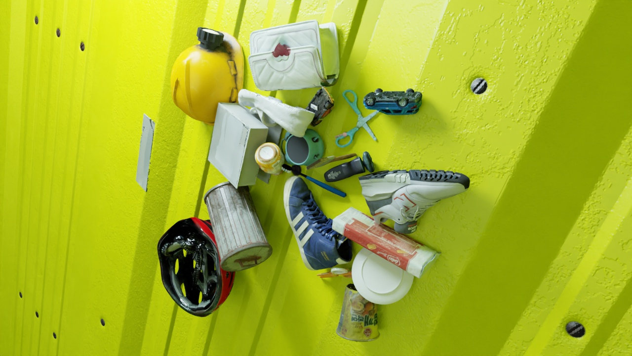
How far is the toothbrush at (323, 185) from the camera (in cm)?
105.9
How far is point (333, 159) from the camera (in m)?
0.960
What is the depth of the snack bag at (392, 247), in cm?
96.6
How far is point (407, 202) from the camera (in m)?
0.872
